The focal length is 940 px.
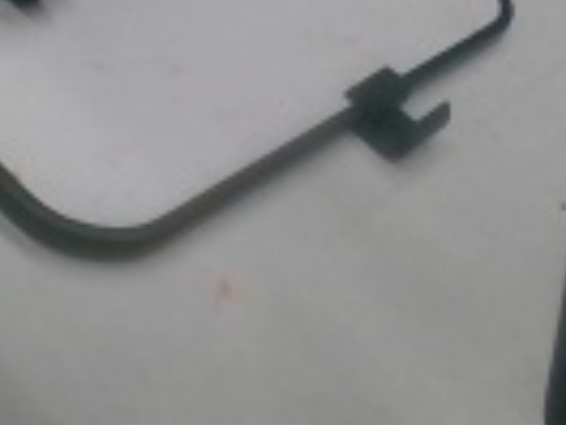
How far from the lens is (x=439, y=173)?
0.678 ft

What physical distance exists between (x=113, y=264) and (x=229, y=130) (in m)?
0.04

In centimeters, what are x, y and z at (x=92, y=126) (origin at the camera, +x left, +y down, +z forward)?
(3.5, -1.6, 17.0)

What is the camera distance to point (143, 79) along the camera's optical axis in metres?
0.18

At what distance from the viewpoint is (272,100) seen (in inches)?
7.64

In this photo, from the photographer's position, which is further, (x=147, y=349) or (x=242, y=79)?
(x=242, y=79)

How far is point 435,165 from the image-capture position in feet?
0.68

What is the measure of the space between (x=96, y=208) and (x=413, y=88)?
0.290 feet

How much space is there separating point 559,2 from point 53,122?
0.17 meters

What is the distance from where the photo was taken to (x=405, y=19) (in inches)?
9.10

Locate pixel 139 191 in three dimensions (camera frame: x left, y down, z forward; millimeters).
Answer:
(26, -4, 165)

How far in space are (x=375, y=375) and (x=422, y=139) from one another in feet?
0.21

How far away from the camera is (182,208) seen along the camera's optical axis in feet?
0.54

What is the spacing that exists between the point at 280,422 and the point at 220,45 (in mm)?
85

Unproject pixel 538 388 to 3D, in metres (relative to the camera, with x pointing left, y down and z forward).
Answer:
(-0.047, 0.033, 0.178)

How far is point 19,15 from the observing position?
181mm

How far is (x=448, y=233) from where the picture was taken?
195 millimetres

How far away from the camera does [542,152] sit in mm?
226
